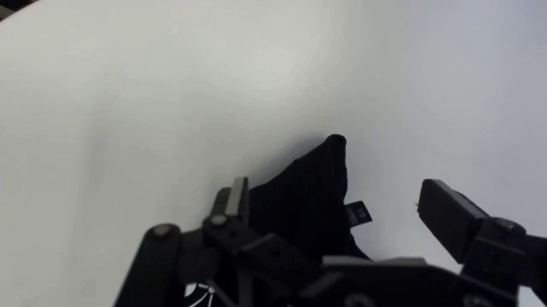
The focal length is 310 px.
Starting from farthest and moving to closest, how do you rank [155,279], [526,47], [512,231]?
1. [526,47]
2. [512,231]
3. [155,279]

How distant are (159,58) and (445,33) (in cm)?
20.5

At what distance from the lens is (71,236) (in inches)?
9.66

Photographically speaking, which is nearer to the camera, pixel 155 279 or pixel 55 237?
pixel 155 279

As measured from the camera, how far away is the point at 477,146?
8.80 inches

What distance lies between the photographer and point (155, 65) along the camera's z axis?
0.232 m

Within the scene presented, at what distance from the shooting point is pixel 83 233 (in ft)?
0.802

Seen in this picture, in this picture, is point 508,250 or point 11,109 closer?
point 508,250

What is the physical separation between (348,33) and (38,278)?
0.999ft

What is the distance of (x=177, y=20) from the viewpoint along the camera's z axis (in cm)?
22.8

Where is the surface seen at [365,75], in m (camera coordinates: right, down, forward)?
(0.066, -0.056, 0.224)

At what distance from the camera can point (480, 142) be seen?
223 millimetres

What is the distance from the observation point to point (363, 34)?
222 millimetres

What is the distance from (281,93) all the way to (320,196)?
8.0 cm

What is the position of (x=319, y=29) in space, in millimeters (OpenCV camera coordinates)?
(33, -89, 224)

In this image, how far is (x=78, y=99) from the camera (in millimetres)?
237

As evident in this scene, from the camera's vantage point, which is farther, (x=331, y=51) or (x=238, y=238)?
(x=331, y=51)

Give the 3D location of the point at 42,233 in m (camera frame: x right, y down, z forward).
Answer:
(-0.182, 0.063, 0.246)

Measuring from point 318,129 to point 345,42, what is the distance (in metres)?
0.065

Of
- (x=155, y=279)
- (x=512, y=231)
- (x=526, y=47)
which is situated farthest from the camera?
(x=526, y=47)

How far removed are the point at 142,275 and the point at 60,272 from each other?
0.711 feet

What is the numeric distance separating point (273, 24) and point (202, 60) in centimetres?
5.8

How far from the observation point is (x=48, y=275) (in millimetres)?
249
